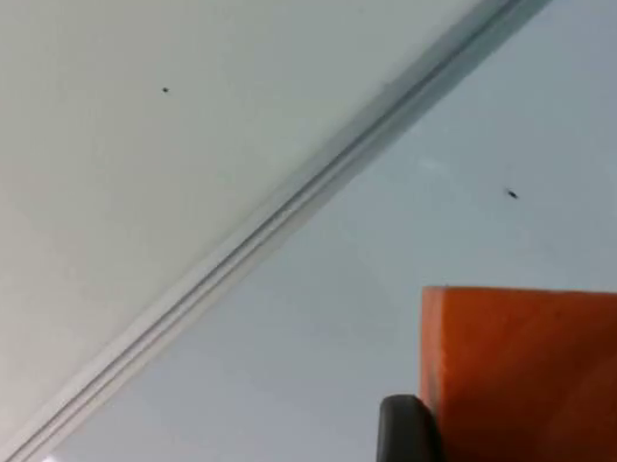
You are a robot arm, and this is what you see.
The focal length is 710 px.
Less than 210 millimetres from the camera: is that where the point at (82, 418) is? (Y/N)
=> N.
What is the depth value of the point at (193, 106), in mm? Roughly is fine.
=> 286 millimetres.
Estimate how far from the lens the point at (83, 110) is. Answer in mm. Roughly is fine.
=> 293 millimetres.
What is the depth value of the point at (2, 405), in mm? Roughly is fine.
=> 303 millimetres.
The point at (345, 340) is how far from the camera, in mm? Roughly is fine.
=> 278 millimetres.
